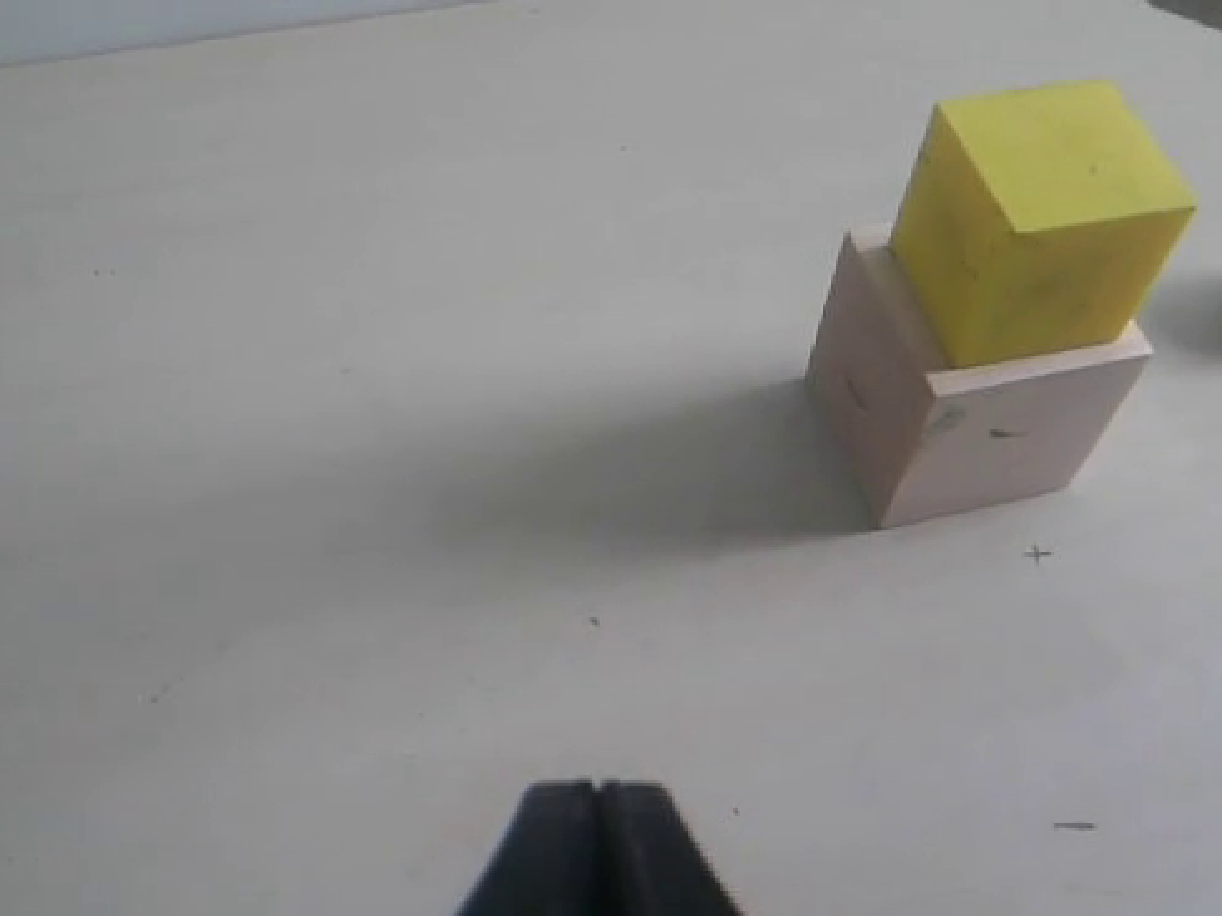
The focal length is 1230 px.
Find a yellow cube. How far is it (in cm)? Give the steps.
Pixel: (1042, 219)
Edges: (891, 245), (1191, 195)
Size in pixels = sqrt((1191 - 891)^2 + (245 - 195)^2) = 304 px
Actual size ≈ 9.3 cm
Depth = focal length * actual size / size in pixels = 1230 * 9.3 / 304 = 37.6 cm
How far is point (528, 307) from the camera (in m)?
0.524
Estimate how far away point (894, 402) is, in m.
0.431
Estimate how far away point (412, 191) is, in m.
0.561
